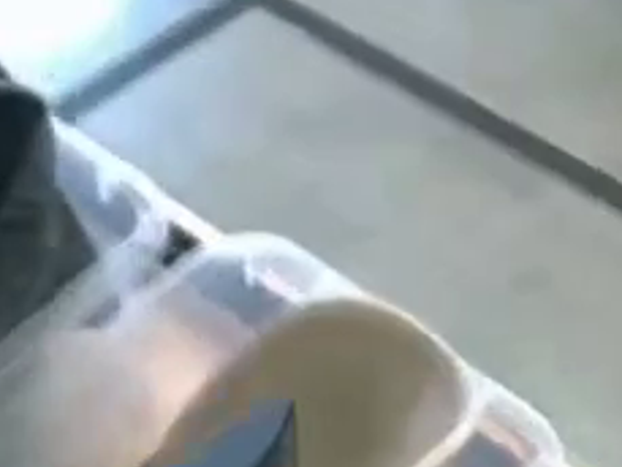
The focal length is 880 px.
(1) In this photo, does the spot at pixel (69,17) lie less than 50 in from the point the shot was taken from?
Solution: no
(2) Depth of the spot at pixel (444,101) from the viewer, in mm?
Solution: 1934 mm
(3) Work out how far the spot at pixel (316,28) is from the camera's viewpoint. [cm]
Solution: 207.1 cm
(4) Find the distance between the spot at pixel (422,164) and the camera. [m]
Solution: 1.808 m
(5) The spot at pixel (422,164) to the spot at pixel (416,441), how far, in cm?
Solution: 150.7 cm
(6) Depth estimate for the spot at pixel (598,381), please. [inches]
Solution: 58.3 in
